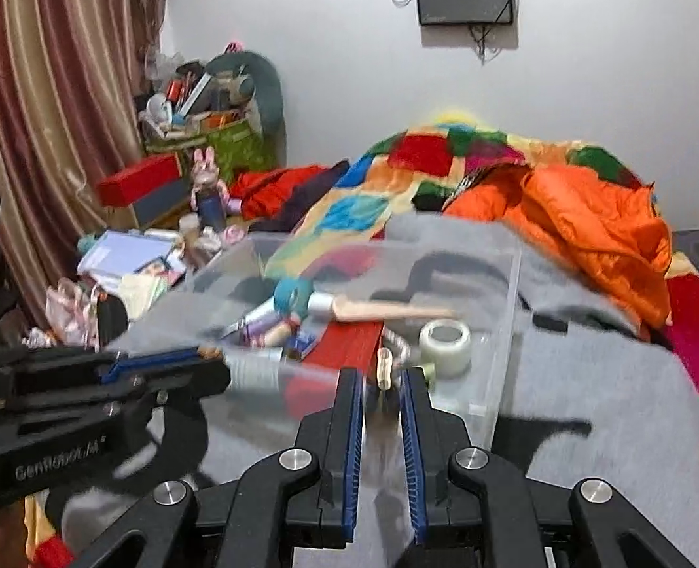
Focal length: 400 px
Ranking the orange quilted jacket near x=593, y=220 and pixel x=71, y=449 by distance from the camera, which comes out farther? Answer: The orange quilted jacket near x=593, y=220
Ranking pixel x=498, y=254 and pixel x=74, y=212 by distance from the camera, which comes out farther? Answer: Pixel x=74, y=212
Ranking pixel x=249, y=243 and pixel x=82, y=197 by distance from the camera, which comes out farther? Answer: Pixel x=82, y=197
